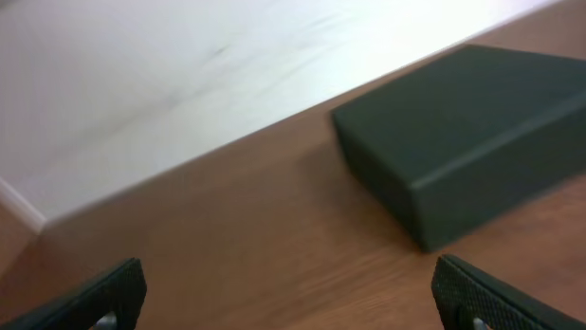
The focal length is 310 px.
measured depth of the surface at (400, 214) - 28.2 centimeters.
the surface at (219, 274) depth (from camera) - 34.6 centimeters.
viewer distance to the surface at (554, 32) - 49.2 centimeters.
deeper object, the surface at (410, 281) vs the surface at (331, 187) - The surface at (331, 187).
the surface at (143, 62) observed depth - 54.2 centimeters.
